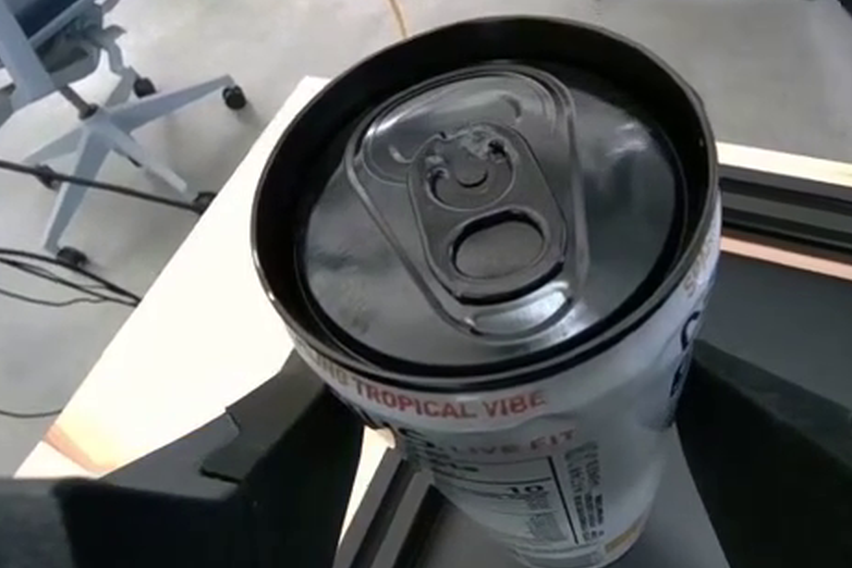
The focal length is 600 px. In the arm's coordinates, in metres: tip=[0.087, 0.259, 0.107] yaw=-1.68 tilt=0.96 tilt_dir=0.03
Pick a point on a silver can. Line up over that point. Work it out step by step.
Silver can: pixel (494, 276)
Going straight down, the gripper lands at: (518, 368)
Gap right in the image ≈ 0.003 m
Gap up in the image ≈ -0.012 m, ignoring height (the point only appears above the landing spot because of the viewpoint)
Image right, in the arm's axes = (cos(yaw), sin(yaw)) = (cos(-1.68), sin(-1.68)) = (-0.109, -0.994)
Image up, in the arm's axes = (-sin(yaw), cos(yaw)) = (0.994, -0.109)
Move = gap right × image right + gap up × image up = 0.003 × (-0.109, -0.994) + (-0.012) × (0.994, -0.109) = (-0.012, -0.002) m
New position = tip + move = (0.087, 0.259) + (-0.012, -0.002) = (0.075, 0.257) m
Distance to move = √((-0.012)² + (-0.002)²) = 0.012 m
Lined up to begin with (within 0.02 m)? 0.012 < 0.02, so yes
